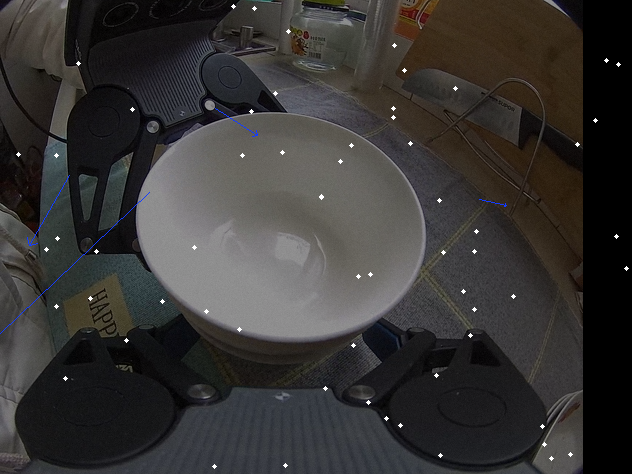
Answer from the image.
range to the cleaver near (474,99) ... 8.9 in
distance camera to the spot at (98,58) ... 3.7 in
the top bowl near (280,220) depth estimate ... 5.5 in
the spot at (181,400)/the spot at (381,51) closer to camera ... The spot at (181,400)
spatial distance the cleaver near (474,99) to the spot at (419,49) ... 4.4 in
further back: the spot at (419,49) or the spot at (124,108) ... The spot at (419,49)
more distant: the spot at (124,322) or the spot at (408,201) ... The spot at (124,322)
